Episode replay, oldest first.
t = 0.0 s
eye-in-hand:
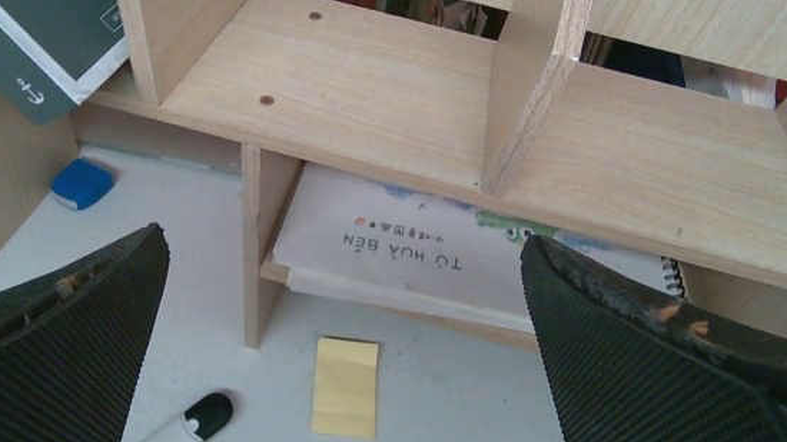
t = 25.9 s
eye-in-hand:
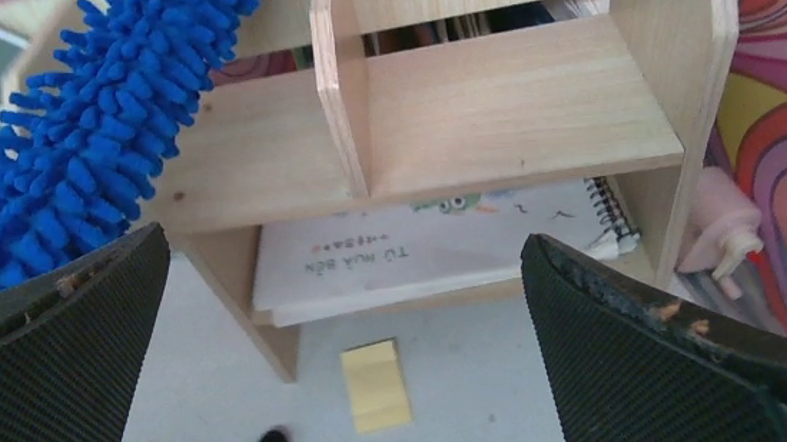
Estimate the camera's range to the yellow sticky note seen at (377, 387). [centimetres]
I'd say 52 centimetres.

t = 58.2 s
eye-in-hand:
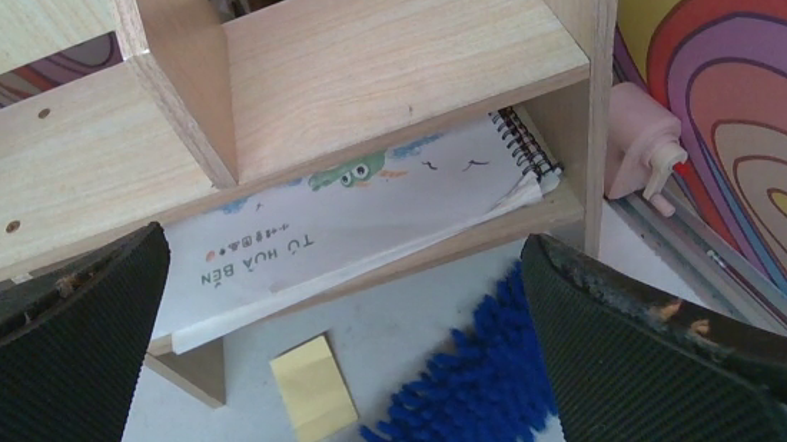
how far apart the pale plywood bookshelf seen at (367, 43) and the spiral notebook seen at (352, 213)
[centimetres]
Roughly 12 centimetres in a straight line.

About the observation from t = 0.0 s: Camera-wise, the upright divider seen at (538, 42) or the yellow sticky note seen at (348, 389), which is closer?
The closer one is the upright divider.

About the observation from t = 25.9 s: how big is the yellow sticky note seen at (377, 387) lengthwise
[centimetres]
Around 8 centimetres, longest side.

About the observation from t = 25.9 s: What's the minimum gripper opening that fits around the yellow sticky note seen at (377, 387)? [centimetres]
Something like 5 centimetres.

